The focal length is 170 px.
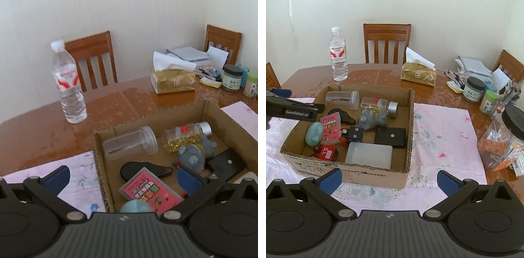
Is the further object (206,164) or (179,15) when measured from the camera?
(179,15)

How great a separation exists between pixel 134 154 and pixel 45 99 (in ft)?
3.601

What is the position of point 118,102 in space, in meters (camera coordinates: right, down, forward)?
(-0.031, -0.079, 0.487)

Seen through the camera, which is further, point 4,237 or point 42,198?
point 42,198

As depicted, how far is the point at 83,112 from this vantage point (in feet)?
1.412

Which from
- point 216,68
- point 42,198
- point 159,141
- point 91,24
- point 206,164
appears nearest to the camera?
point 42,198

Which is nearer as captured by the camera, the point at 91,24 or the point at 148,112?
the point at 148,112

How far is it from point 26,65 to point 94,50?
1.645ft

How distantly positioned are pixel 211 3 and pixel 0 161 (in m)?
1.740

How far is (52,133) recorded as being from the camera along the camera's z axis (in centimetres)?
41.2

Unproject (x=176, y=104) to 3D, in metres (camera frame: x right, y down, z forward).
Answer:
(0.134, -0.068, 0.447)

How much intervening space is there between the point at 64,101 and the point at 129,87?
0.242 meters

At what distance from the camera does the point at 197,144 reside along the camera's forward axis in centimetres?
27.0

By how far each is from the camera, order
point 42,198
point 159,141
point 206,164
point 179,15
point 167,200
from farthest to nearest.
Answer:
1. point 179,15
2. point 159,141
3. point 206,164
4. point 167,200
5. point 42,198

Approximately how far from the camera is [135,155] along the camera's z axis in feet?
0.966

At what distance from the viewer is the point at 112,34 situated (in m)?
1.049

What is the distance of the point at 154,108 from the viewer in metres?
0.444

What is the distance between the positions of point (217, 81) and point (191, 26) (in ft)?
3.408

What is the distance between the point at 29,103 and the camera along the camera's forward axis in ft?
3.600

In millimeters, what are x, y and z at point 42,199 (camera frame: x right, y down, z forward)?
(-42, 35, 67)

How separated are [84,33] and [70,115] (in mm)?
852

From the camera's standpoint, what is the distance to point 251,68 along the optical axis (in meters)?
0.923

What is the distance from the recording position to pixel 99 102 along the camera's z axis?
499 mm
